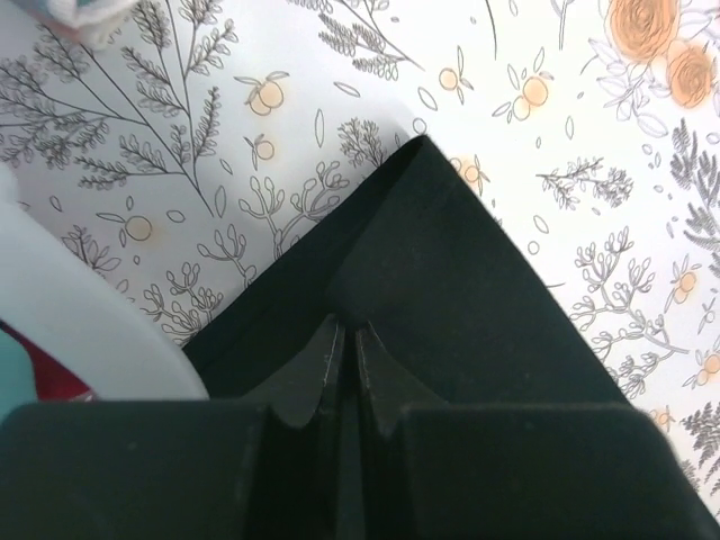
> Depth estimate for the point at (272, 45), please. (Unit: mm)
From where the picture was taken, the point at (272, 45) is about 161 millimeters away.
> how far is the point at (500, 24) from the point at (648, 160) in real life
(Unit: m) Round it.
The distance of the point at (648, 160) from the point at (500, 24) is about 0.10 meters.
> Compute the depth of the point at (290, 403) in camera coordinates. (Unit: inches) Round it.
The camera sees the point at (290, 403) at a depth of 3 inches.
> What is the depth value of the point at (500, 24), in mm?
The camera sees the point at (500, 24) at a depth of 182 millimeters.
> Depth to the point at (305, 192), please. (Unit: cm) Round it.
The point at (305, 192) is at a depth of 17 centimeters.
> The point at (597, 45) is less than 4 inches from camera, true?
No
